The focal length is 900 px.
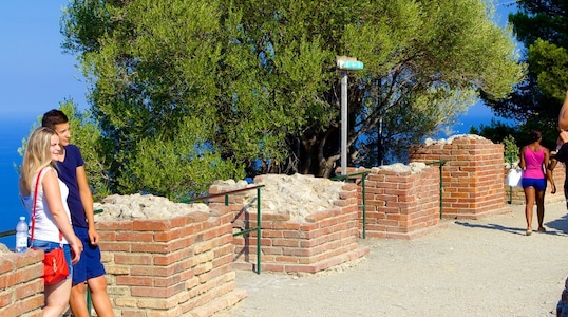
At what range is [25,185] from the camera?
581cm

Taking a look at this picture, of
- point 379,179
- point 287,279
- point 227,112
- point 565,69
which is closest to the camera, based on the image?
point 287,279

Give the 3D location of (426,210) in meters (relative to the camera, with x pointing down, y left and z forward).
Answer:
(0.73, -2.00, 12.58)

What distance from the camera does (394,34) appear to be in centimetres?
1729

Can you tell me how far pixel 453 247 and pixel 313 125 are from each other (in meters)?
7.06

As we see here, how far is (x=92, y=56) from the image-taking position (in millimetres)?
17022

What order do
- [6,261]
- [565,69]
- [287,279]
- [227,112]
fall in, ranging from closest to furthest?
[6,261] < [287,279] < [227,112] < [565,69]

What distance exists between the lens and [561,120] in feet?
15.6

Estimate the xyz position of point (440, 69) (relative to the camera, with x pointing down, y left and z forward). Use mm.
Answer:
(-1942, -3413, 19320)

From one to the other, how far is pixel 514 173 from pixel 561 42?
11.1 meters

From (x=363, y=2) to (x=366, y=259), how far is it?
7.80m

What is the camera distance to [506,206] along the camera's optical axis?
15790 millimetres

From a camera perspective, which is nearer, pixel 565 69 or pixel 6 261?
pixel 6 261

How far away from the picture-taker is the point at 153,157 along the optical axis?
16323 mm

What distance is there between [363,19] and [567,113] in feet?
43.1

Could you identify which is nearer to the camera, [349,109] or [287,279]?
[287,279]

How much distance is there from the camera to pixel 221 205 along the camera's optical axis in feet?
27.8

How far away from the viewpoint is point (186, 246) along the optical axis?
7312 millimetres

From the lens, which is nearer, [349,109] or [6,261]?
[6,261]

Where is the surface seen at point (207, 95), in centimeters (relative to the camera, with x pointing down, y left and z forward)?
(-117, 141, 1665)

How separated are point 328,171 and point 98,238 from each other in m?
12.3

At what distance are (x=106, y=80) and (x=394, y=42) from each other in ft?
18.1

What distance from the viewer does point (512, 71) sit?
64.2 feet
